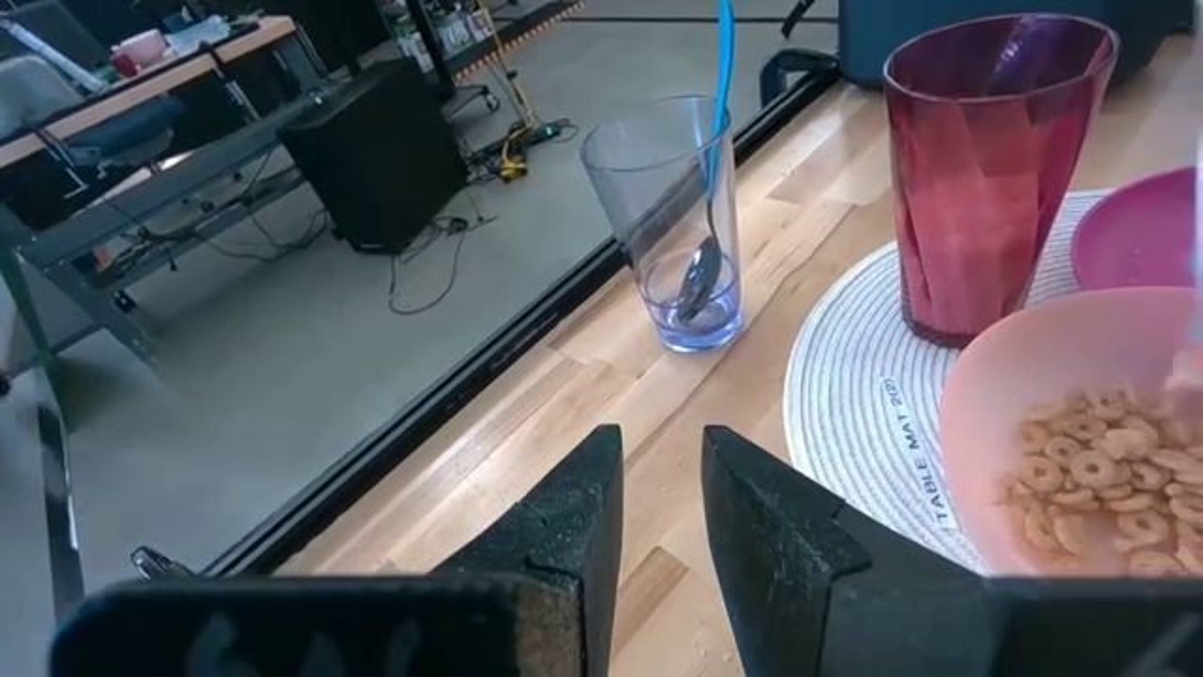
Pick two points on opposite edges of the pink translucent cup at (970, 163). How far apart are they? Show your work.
Physical size ≈ 8.6 cm
Edges: (889, 133), (1063, 199)
Size in pixels = √((1063 − 889)² + (199 − 133)²) = 186 px
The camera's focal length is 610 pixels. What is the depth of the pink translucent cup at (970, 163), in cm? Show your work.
Distance from the camera = focal length × physical size / size in pixels = 610 × 8.6 / 186 = 28.2 cm
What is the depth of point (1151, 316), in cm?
26.7
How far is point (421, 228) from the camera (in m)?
2.60
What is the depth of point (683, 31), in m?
3.51
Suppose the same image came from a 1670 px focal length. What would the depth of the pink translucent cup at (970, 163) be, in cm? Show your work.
Distance from the camera = focal length × physical size / size in pixels = 1670 × 8.6 / 186 = 77.2 cm
